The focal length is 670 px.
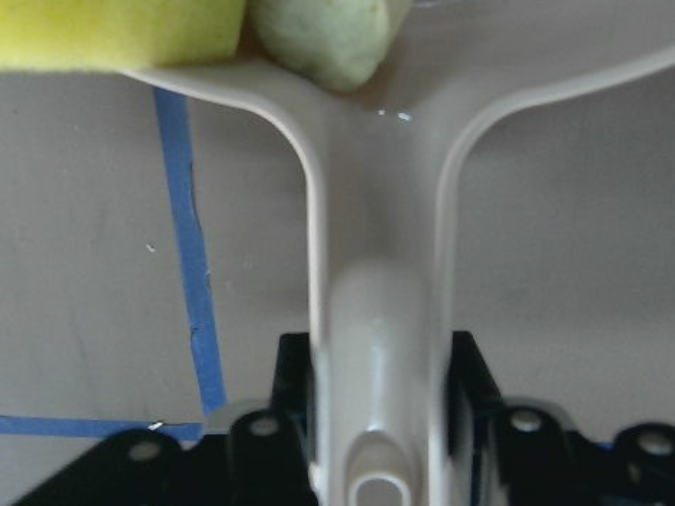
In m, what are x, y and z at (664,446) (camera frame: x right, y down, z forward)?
(0.050, 0.030, 0.105)

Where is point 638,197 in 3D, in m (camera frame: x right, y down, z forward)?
(0.096, -0.018, 0.214)

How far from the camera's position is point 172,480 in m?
0.105

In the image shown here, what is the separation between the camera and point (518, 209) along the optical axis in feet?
0.720

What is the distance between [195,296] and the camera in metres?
0.246

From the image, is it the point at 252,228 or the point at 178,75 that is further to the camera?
the point at 252,228

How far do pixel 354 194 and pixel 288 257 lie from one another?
0.077 metres

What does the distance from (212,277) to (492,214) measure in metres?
0.100

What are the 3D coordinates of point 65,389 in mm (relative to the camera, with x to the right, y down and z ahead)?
(-110, 55, 274)

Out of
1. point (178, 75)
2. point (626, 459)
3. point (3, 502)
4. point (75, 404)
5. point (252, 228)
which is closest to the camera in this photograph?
point (626, 459)

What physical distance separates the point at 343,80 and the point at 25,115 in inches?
4.64

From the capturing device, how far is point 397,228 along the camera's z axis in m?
0.163

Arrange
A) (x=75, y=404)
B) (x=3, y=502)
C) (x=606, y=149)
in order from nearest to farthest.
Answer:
(x=606, y=149) < (x=75, y=404) < (x=3, y=502)

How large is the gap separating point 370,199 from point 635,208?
4.05 inches

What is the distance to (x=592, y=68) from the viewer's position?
0.460 feet

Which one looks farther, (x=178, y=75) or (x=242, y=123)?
(x=242, y=123)

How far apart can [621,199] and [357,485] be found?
125mm

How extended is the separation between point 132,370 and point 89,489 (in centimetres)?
17.8

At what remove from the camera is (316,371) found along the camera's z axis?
152 millimetres

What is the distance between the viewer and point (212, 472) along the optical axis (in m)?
0.107

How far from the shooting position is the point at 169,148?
0.218 meters

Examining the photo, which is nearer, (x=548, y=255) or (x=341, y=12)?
(x=341, y=12)

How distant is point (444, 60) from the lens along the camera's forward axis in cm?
16.9
